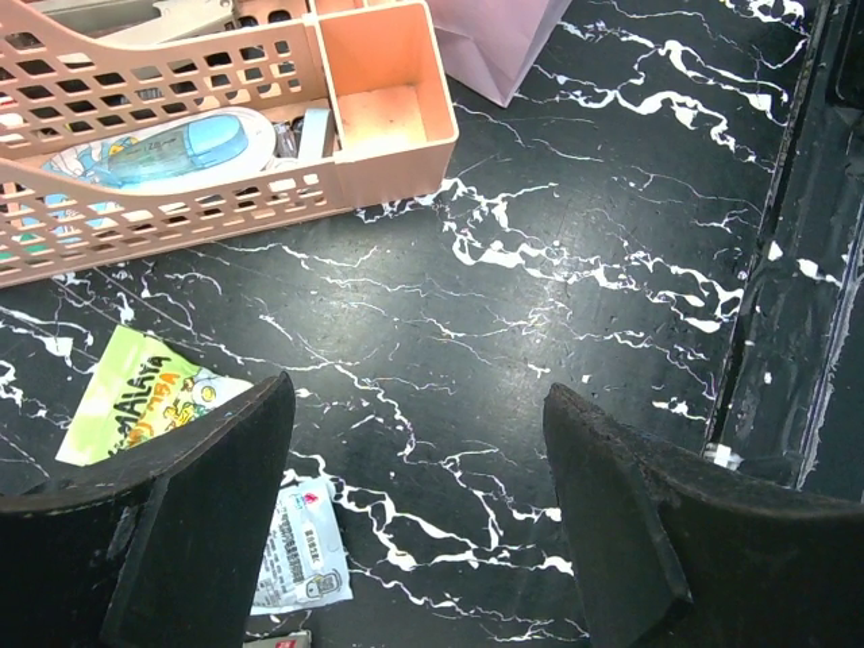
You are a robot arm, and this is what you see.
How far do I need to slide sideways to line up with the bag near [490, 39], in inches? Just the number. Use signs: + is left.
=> -1.7
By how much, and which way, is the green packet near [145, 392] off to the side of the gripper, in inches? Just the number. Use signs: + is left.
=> +6.9
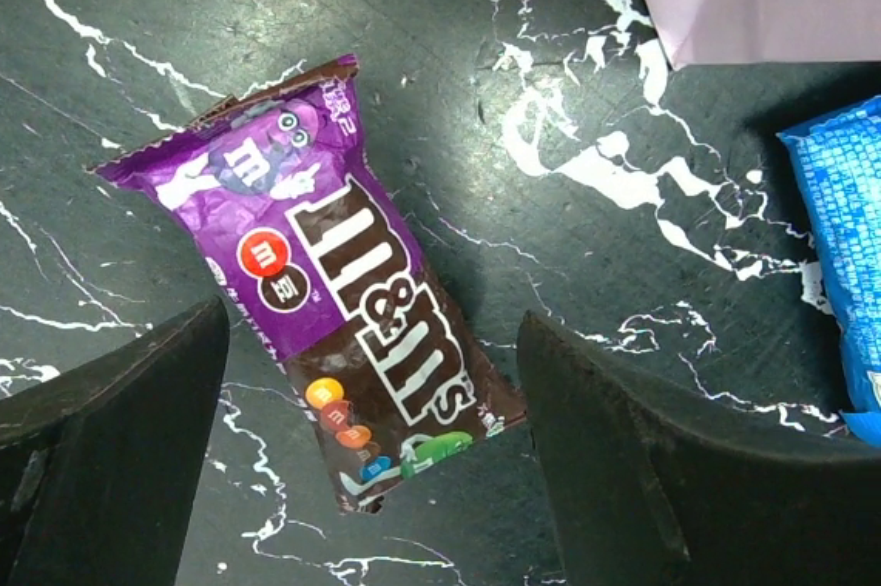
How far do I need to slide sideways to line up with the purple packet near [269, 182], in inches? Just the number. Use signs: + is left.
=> +0.9
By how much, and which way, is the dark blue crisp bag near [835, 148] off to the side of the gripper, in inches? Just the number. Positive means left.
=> -4.7
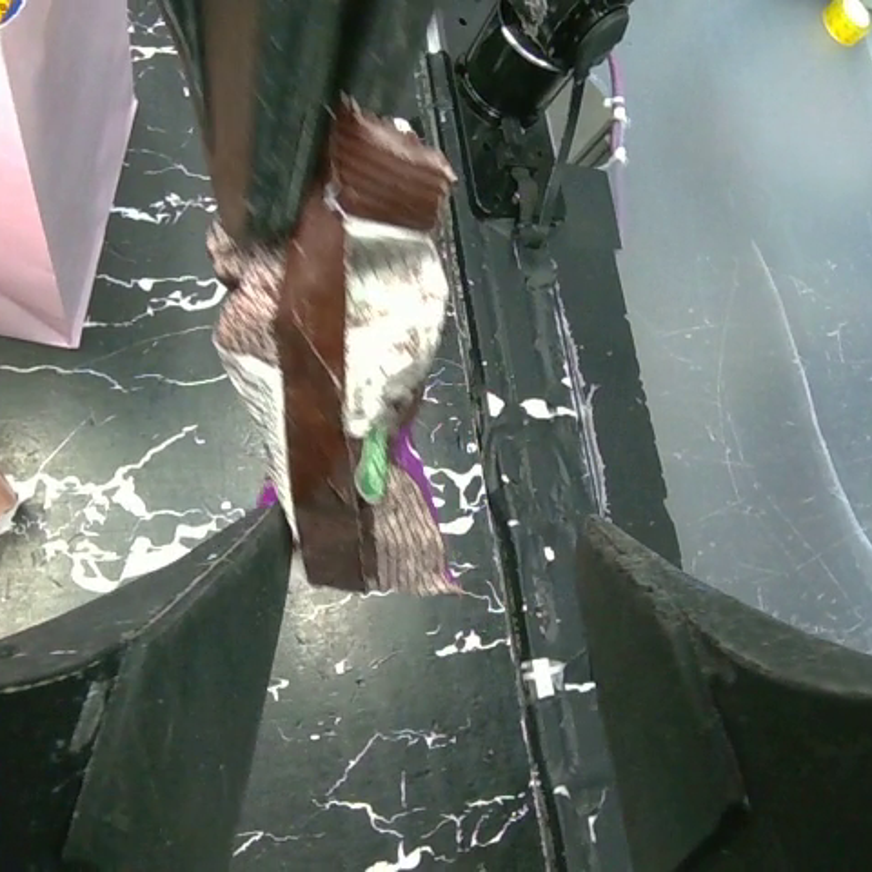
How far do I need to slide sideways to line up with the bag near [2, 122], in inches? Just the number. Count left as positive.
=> +4.7
